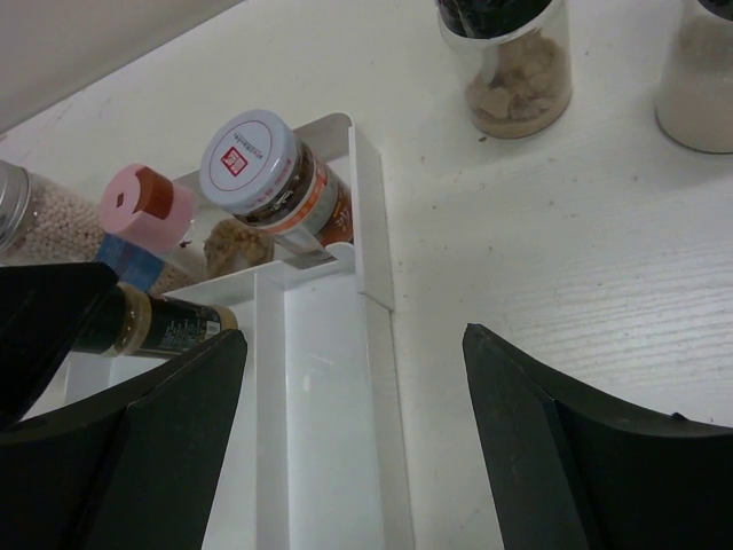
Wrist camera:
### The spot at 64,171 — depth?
53.7 cm

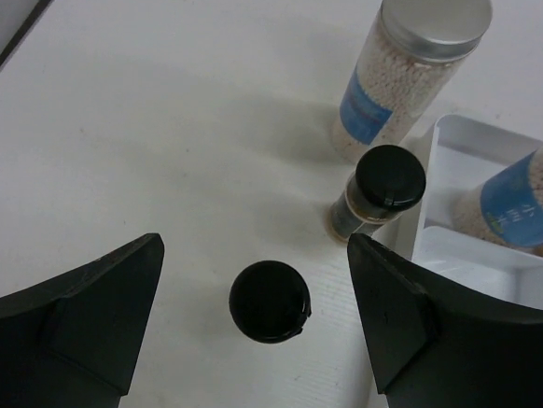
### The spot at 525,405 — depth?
5.3 cm

